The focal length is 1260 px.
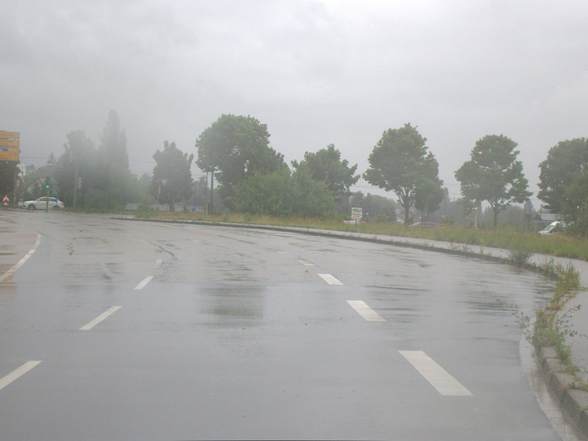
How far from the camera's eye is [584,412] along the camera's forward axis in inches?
332

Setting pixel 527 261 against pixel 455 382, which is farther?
pixel 527 261

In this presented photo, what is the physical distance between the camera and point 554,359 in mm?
11374

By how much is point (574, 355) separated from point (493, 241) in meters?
34.0

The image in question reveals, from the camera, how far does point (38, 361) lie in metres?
11.2

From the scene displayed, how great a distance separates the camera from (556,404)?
9.78m

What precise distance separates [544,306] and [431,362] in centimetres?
361

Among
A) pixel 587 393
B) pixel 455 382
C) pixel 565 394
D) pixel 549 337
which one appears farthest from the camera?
pixel 549 337

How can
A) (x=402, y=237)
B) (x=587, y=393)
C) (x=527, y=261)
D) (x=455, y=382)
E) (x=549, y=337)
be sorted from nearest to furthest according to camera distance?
(x=587, y=393)
(x=455, y=382)
(x=549, y=337)
(x=527, y=261)
(x=402, y=237)

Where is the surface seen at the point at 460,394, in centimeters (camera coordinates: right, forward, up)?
(133, 1010, -139)

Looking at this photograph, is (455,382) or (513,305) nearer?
(455,382)

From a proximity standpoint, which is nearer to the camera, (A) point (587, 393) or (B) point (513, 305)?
(A) point (587, 393)

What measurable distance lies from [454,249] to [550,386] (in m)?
32.1

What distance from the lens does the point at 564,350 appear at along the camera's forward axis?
11.3 meters

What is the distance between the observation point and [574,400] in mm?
9291

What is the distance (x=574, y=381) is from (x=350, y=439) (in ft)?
7.67

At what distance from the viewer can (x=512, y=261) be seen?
118 feet

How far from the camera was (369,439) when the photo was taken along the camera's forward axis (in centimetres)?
797

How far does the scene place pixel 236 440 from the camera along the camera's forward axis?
26.1ft

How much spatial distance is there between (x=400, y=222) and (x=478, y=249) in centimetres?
2025

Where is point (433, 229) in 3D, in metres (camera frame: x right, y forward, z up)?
(5.97, 54.26, -0.39)

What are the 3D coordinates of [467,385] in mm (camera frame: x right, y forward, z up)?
(1444, 10511, -1364)

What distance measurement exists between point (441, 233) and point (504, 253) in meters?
12.8
